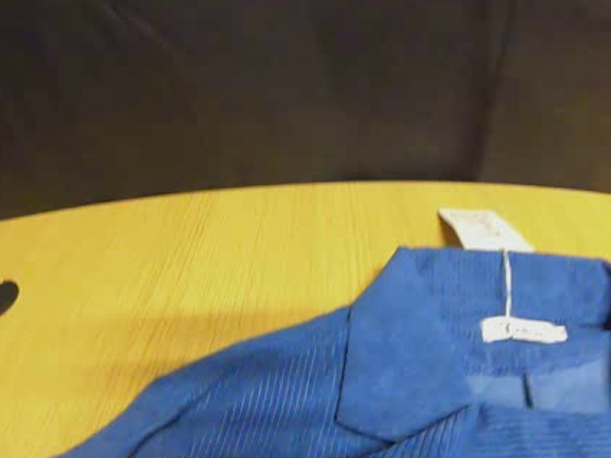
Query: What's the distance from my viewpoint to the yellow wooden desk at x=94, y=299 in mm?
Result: approximately 302 mm
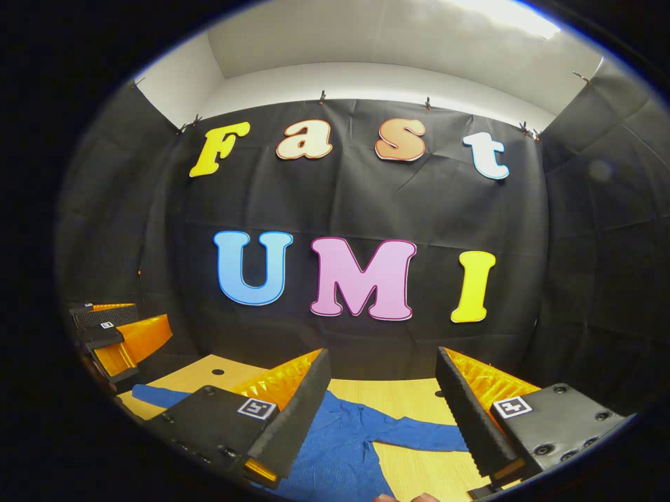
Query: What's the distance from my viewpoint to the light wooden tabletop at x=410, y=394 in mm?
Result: approximately 614 mm
